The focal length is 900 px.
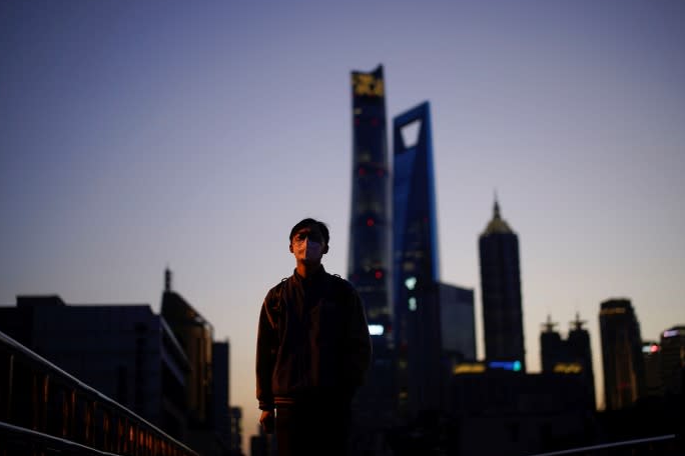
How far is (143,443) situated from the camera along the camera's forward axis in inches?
400

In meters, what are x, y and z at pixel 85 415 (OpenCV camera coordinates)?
(-1.99, 1.45, 6.96)

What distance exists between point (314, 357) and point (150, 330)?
7248 centimetres

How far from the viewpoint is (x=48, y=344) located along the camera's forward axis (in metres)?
77.1

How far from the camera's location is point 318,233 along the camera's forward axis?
18.4ft

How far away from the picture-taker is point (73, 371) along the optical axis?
73.5m

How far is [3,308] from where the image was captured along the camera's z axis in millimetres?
65704

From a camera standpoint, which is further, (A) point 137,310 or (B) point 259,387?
(A) point 137,310

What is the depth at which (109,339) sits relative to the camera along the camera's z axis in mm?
76354

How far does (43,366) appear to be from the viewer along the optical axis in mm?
5505

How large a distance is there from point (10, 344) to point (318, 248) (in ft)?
6.14

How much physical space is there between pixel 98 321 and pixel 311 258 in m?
74.2

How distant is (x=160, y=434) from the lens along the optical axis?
11.8 m

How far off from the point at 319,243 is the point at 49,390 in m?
2.01

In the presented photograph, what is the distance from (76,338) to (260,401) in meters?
74.5

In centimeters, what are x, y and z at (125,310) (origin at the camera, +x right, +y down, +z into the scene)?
(-1883, 717, 7796)

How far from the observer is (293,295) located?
5.61 m

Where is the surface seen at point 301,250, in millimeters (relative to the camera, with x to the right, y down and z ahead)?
(-251, 140, 5552)

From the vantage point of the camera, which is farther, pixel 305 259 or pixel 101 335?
pixel 101 335

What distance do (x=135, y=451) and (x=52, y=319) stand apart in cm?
7192

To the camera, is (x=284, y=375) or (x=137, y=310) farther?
(x=137, y=310)
